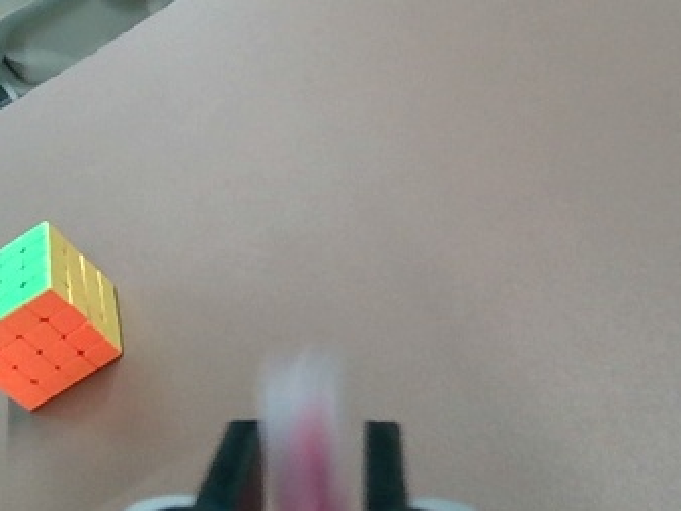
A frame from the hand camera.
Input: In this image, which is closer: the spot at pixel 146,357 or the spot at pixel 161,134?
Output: spot at pixel 146,357
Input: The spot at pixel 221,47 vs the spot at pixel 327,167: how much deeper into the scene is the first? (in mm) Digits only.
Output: 155
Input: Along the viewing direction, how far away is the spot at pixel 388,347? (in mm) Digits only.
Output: 344
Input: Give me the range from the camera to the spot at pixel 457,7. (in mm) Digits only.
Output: 490
